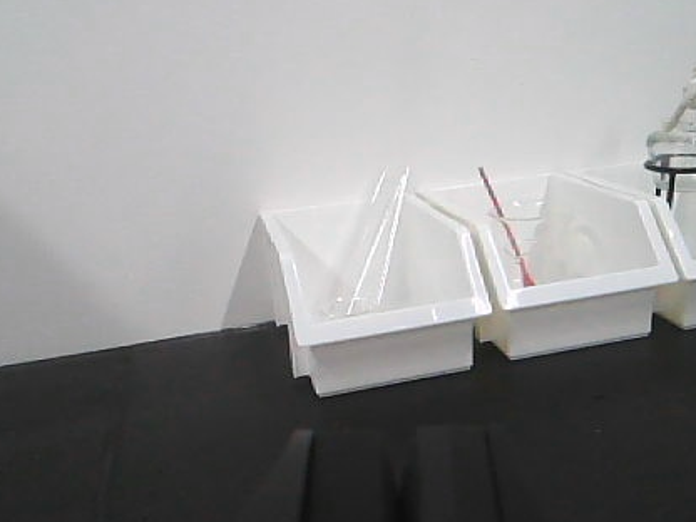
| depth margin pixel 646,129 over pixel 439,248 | 6.6 inches |
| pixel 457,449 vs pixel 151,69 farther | Pixel 151,69 |
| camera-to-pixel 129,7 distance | 29.3 inches |
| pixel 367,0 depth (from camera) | 30.7 inches |
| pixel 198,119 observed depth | 30.6 inches |
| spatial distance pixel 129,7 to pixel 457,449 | 28.3 inches |
